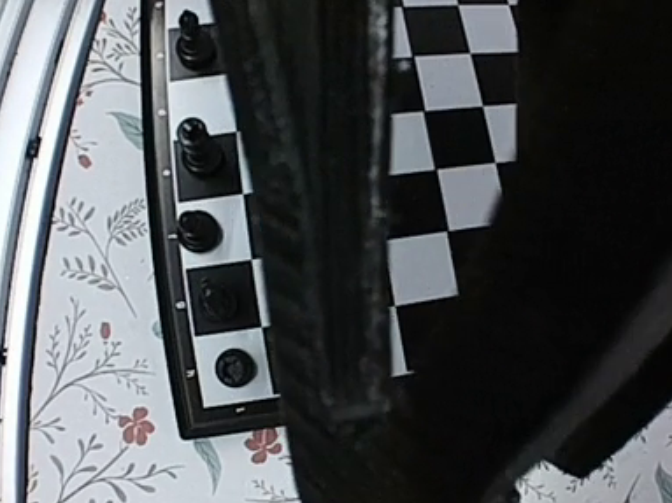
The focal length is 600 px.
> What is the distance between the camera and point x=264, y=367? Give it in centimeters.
Estimated at 27.0 cm.
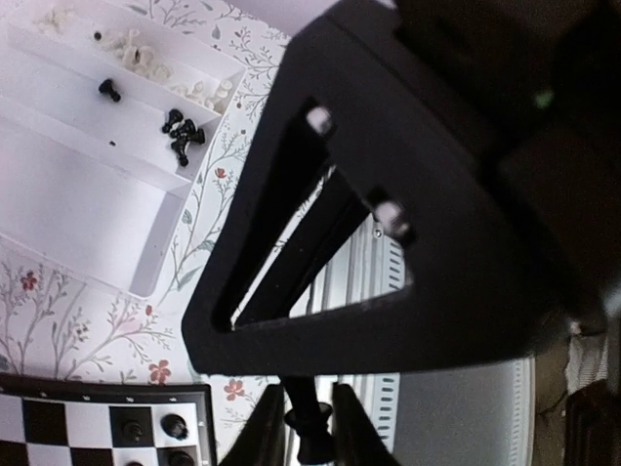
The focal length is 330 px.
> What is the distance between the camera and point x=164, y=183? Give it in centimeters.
Estimated at 26.1 cm.
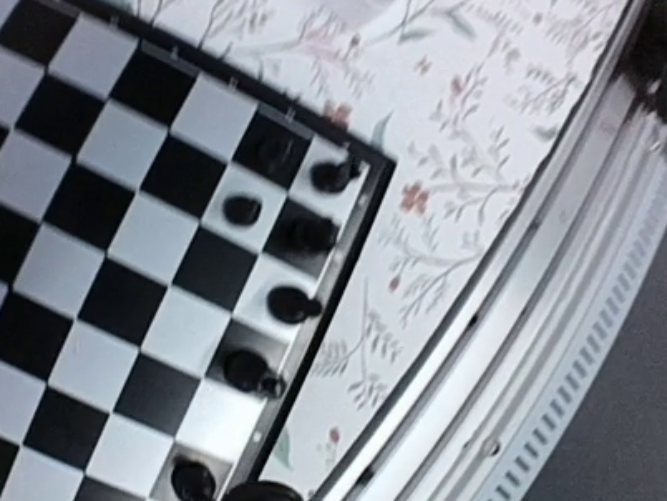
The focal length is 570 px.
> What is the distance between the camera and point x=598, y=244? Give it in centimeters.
Estimated at 37.6 cm.
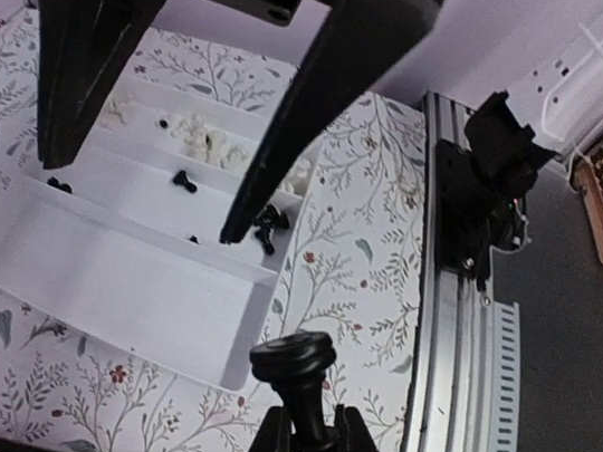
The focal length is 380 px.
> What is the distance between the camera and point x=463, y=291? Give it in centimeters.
Estimated at 37.4 cm.
